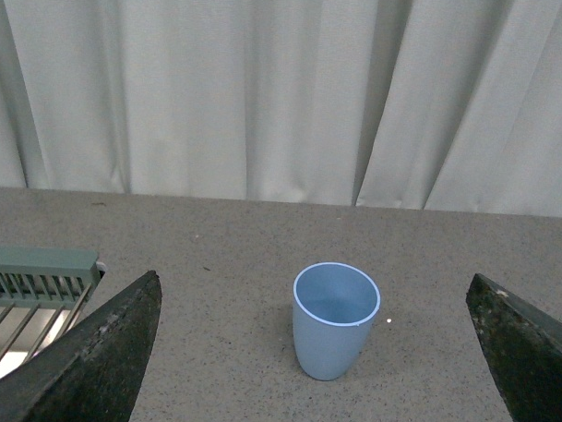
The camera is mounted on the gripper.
- Check whether the green slatted rack at (33, 284) lies at a greater depth than point (209, 89). (yes/no)
- no
- For this photo, is point (114, 165) or point (101, 309) closer to the camera?
- point (101, 309)
- Estimate the camera's range to point (454, 239).
- 60.1 cm
- For this image, determine the depth of point (374, 329).
- 43.5 cm
- What's nearer the camera in this picture, point (402, 297) or point (187, 174)?
- point (402, 297)
- How far from point (209, 89) is the green slatted rack at (33, 284)?
- 36.7 cm
